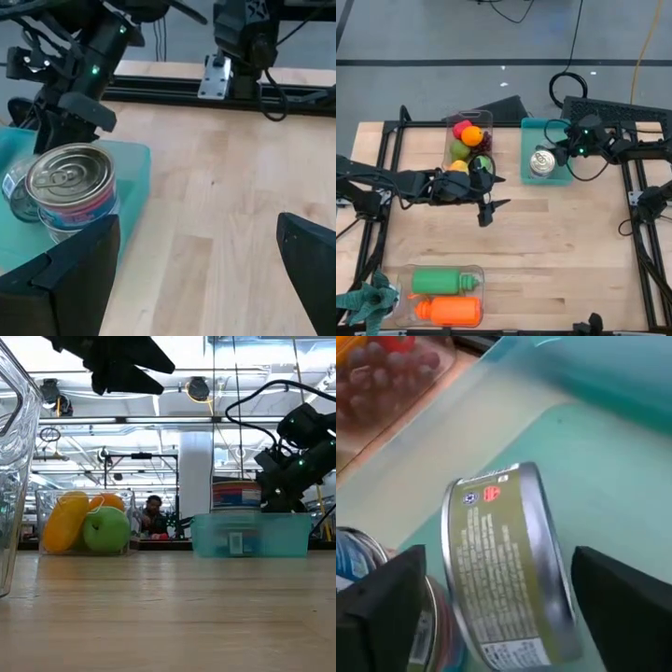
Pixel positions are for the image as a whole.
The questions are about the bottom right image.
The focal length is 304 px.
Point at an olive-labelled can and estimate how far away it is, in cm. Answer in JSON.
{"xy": [505, 560], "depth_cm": 9.5}
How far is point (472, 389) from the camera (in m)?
0.277
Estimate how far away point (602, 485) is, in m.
0.179
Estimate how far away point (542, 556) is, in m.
0.092
